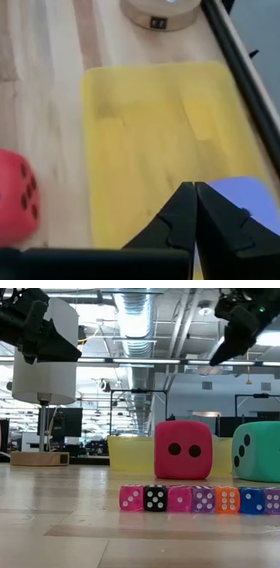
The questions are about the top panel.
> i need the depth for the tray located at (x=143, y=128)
approx. 38.6 cm
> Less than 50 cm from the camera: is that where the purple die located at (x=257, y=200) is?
yes
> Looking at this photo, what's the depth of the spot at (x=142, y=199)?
approx. 34.1 cm
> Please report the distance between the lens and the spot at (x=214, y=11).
approx. 48.5 cm
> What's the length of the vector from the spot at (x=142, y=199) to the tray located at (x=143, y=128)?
approx. 9.9 cm
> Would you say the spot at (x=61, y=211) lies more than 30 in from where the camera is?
no
